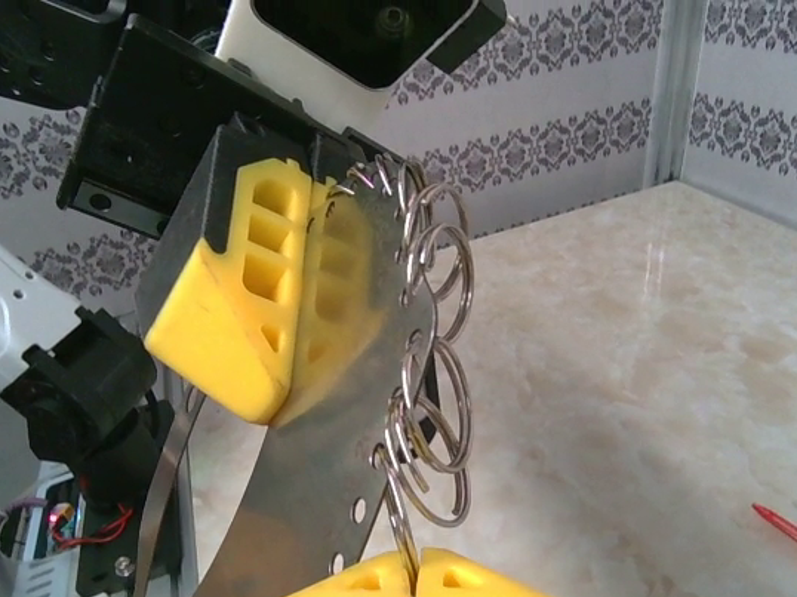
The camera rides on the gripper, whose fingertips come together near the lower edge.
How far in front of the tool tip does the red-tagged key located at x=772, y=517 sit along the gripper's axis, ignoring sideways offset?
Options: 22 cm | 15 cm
22 cm
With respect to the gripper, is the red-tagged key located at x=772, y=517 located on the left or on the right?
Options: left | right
right
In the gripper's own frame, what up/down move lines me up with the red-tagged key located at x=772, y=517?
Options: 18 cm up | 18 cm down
18 cm down
